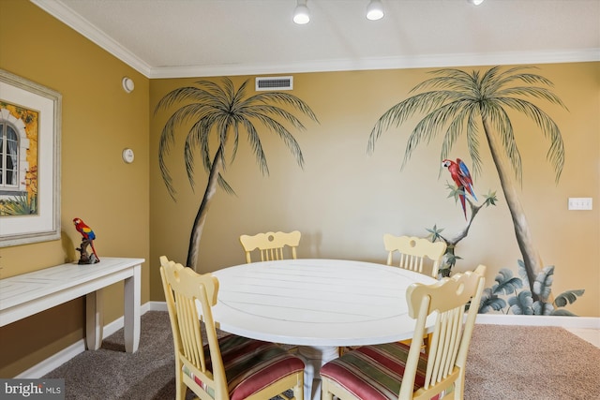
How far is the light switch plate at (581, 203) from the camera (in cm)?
274.4
